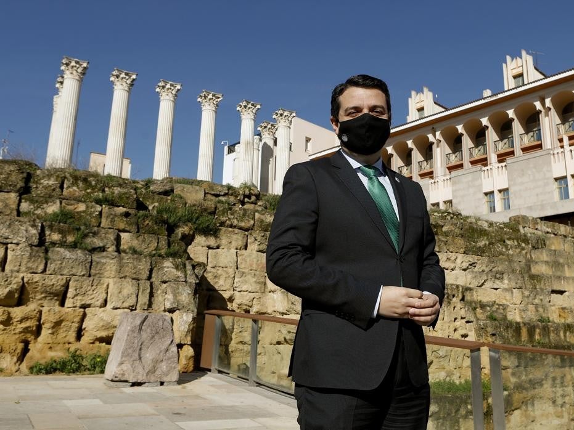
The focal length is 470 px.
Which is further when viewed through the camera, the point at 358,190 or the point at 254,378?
the point at 254,378

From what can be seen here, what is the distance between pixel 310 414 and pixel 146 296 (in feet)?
22.9

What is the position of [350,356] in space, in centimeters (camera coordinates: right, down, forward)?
(24, 54, 178)

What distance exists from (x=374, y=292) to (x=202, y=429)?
11.8ft

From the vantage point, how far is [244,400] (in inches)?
247

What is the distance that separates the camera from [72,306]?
7925 mm

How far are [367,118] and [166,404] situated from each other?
486cm

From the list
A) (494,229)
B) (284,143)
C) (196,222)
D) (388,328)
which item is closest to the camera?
(388,328)

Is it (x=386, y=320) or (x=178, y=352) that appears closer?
(x=386, y=320)

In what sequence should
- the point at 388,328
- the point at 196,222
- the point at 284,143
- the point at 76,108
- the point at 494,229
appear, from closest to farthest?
the point at 388,328 < the point at 196,222 < the point at 494,229 < the point at 76,108 < the point at 284,143

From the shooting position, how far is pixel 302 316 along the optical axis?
1965 mm

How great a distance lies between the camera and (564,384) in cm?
473

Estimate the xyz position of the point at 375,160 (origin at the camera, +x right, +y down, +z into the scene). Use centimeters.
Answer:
(43, -26, 226)

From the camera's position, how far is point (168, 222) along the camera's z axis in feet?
31.7

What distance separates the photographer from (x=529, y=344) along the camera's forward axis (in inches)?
417

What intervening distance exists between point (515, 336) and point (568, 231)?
810cm

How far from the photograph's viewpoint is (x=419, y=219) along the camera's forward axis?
7.41 ft

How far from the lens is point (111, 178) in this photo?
9706 millimetres

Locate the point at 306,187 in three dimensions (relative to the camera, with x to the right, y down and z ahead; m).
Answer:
(0.09, -0.12, 2.03)

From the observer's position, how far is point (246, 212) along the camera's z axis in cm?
1077

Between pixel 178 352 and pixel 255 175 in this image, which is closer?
pixel 178 352

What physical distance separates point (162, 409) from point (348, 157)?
175 inches

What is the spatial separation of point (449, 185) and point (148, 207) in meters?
26.9
